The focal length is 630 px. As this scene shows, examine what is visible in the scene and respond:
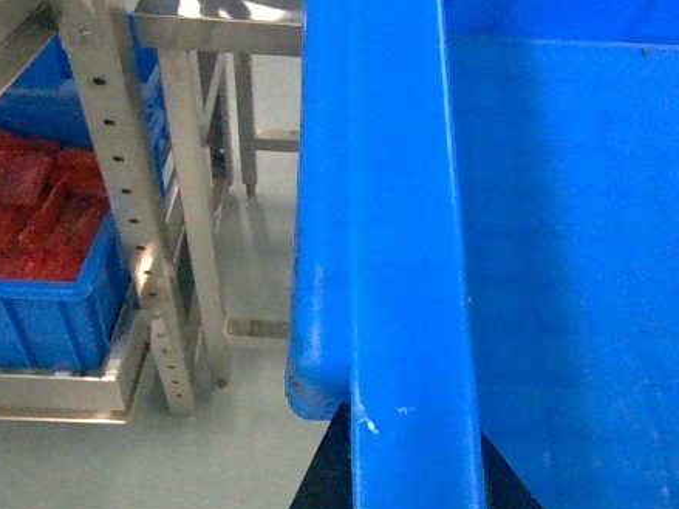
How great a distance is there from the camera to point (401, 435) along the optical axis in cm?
7.0

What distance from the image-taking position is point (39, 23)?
58.0 centimetres

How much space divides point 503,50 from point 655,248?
11.7 centimetres

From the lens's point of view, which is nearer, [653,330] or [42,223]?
[653,330]

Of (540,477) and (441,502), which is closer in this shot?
(441,502)

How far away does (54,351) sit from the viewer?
2.818 ft

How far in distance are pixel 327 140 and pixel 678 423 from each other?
210mm

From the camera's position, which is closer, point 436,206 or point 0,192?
point 436,206

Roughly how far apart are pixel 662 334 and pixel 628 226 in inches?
1.90

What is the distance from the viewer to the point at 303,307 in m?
0.080

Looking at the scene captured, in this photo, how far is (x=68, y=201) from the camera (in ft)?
3.350

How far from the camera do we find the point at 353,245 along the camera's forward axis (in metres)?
0.079

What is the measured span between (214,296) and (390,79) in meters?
0.983

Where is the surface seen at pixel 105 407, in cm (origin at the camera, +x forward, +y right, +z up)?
(91.4, -34.3, -22.5)

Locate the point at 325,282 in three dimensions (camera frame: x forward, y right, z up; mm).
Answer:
(80, -2, -4)

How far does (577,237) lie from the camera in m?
0.263

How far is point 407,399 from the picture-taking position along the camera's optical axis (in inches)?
2.80

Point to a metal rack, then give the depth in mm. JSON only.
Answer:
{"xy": [132, 209], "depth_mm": 783}
